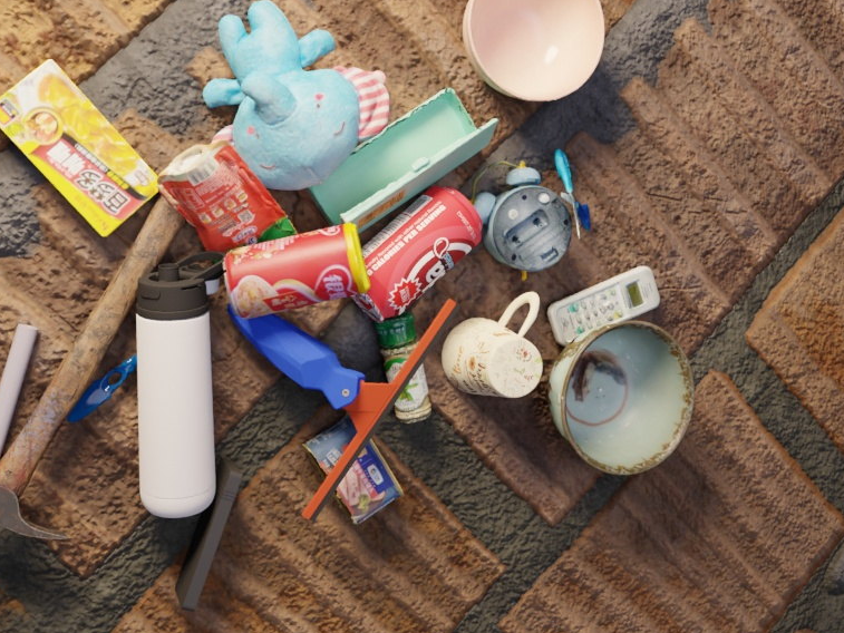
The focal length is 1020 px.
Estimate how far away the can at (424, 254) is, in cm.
101.9
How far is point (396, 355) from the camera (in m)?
1.019
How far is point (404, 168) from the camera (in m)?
0.968
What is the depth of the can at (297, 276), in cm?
94.4
